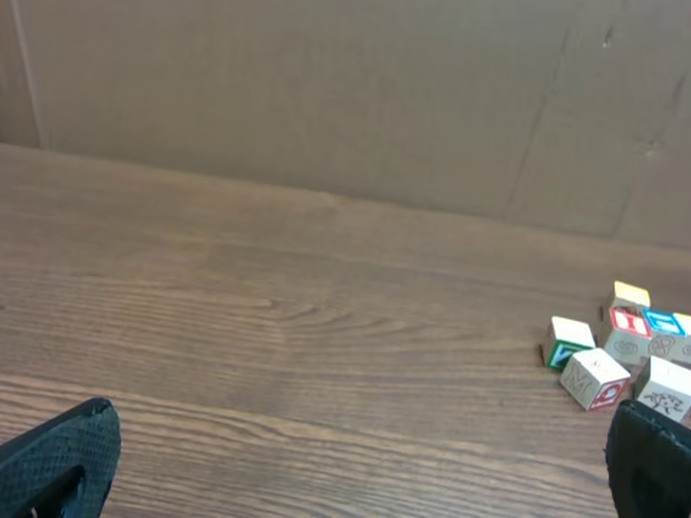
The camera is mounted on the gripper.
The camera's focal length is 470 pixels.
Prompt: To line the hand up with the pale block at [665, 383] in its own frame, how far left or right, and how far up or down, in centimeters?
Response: right 22.2 centimeters, down 15.2 centimeters

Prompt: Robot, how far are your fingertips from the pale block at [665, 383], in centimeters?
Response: approximately 32.8 centimeters

